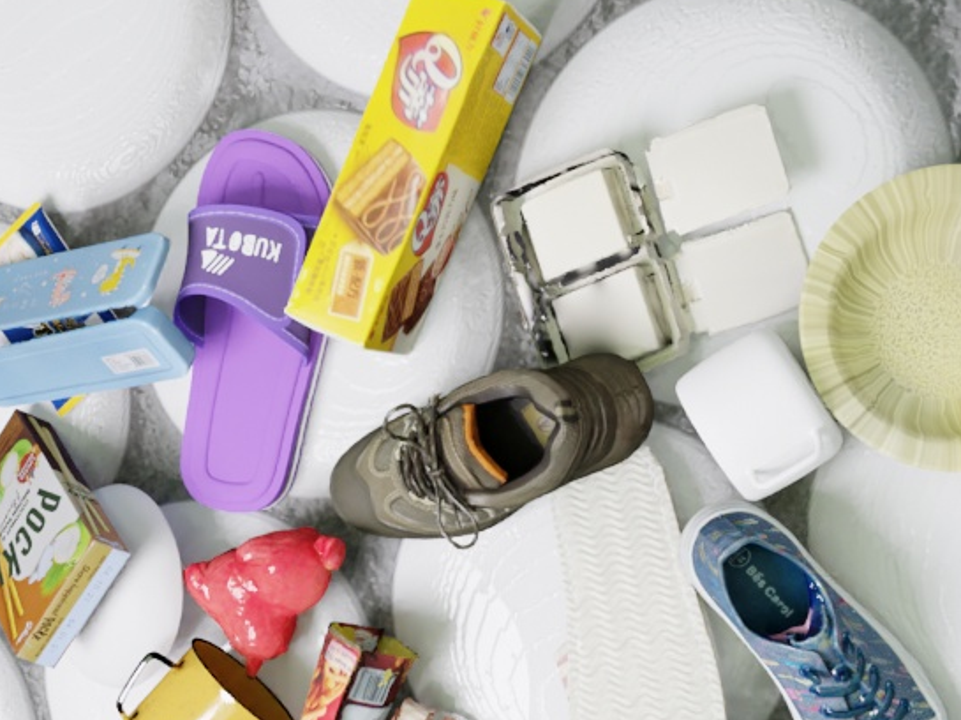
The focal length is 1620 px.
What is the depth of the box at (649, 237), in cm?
104.2
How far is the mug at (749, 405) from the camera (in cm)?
99.8
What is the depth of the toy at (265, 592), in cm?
113.1
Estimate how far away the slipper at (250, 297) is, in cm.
112.1
